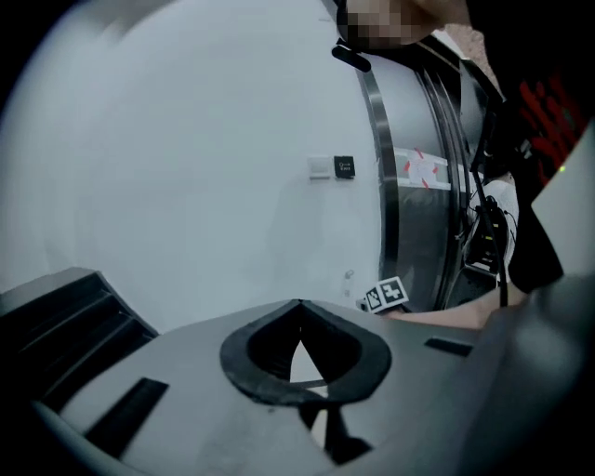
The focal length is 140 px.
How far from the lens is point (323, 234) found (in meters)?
0.561

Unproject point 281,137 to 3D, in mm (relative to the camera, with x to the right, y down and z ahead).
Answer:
(-64, -390, 481)

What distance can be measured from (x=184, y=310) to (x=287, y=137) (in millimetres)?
978

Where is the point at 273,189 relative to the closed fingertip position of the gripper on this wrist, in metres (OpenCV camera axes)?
(-0.099, -0.235, 0.408)

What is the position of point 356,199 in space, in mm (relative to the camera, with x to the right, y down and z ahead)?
(243, -154, 545)

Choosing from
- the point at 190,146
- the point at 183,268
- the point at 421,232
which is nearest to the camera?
the point at 190,146

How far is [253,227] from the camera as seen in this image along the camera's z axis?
538 millimetres

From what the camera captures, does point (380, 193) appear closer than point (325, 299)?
Yes

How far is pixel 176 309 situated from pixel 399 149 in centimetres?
162.2

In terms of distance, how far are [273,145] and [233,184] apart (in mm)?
218

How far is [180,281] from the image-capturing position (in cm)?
55.8

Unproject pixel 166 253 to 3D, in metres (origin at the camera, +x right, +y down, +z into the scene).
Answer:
(-0.631, 0.081, 0.531)

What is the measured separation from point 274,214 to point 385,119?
0.645m

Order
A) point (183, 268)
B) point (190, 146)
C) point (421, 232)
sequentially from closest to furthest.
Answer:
1. point (190, 146)
2. point (183, 268)
3. point (421, 232)

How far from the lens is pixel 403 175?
71.4cm

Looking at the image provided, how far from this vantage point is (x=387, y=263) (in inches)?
22.45

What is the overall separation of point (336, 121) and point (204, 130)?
55.9 centimetres

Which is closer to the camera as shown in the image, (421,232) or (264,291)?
(264,291)

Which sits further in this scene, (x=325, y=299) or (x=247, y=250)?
(x=325, y=299)

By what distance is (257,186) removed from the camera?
1.678 feet

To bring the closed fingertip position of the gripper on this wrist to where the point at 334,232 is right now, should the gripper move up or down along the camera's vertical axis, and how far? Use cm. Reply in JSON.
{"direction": "up", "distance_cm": 6.8}

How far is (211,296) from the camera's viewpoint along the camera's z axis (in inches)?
22.79

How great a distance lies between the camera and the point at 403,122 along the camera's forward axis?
0.647m

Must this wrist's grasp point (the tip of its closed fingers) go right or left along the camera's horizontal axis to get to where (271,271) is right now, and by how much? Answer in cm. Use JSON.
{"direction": "left", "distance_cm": 11.6}

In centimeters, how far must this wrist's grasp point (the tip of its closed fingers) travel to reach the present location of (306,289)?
52.2

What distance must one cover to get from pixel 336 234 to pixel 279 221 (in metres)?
0.236

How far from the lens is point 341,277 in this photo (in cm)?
60.0
